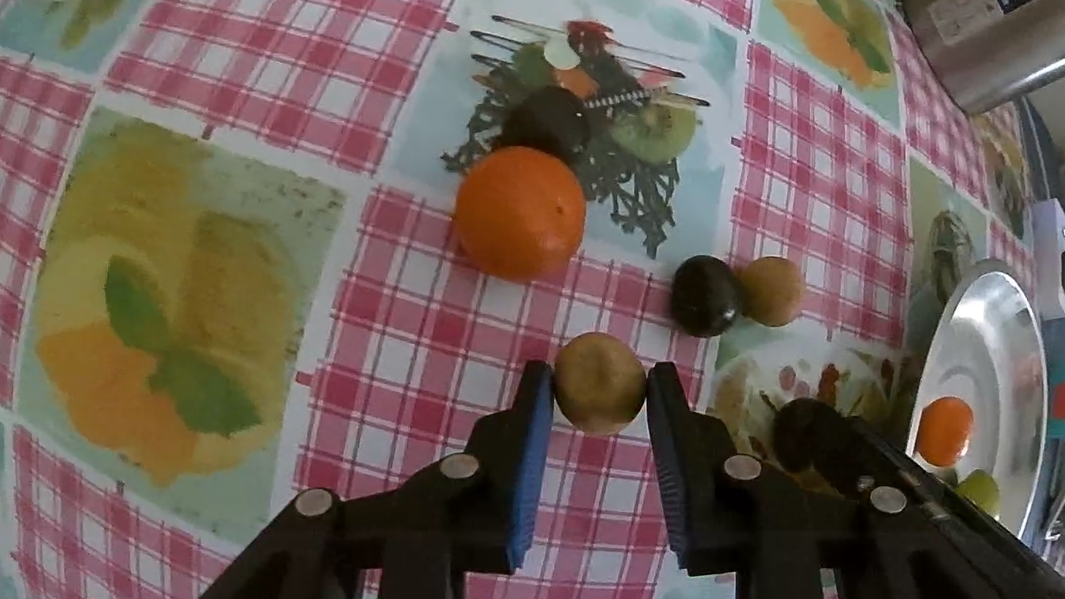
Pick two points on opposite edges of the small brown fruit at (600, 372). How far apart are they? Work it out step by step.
Real size ~ 2.7 cm
Opposite edges: (600, 332), (600, 436)
Apparent size = 436 - 332 = 104 px
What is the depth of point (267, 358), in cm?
11.2
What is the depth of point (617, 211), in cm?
16.1
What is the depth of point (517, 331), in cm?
14.1
